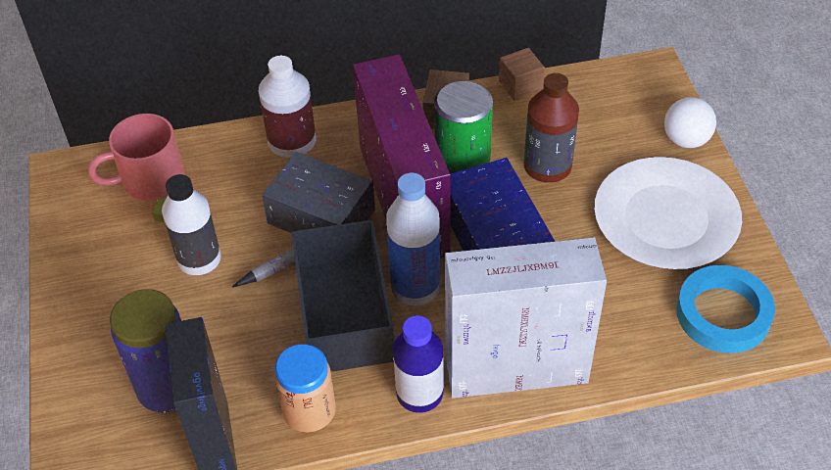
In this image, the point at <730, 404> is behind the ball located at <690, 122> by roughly 0.62m.
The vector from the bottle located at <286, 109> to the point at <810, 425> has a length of 1.18m.
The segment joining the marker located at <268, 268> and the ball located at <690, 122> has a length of 0.57m.
